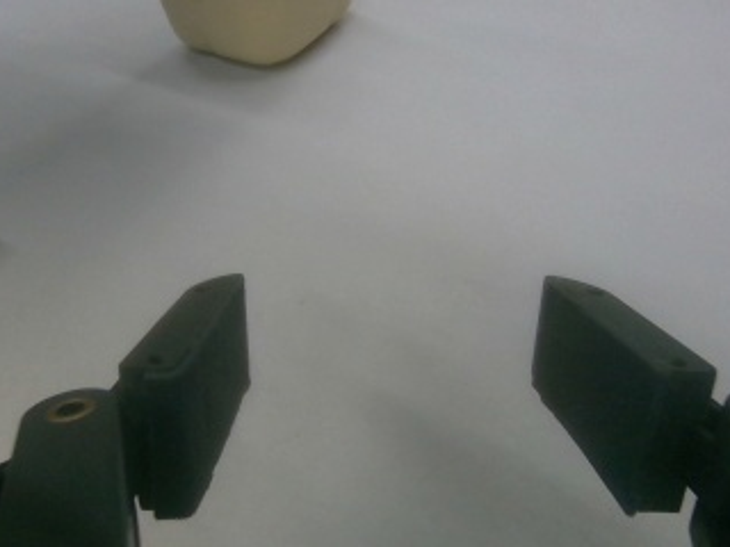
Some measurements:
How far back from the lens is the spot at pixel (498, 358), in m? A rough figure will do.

Measured from the camera, the spot at pixel (498, 358) is 0.15 m away.

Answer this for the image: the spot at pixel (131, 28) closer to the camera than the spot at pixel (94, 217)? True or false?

false

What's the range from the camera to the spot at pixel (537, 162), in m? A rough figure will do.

The scene depth at the spot at pixel (537, 162) is 0.20 m.

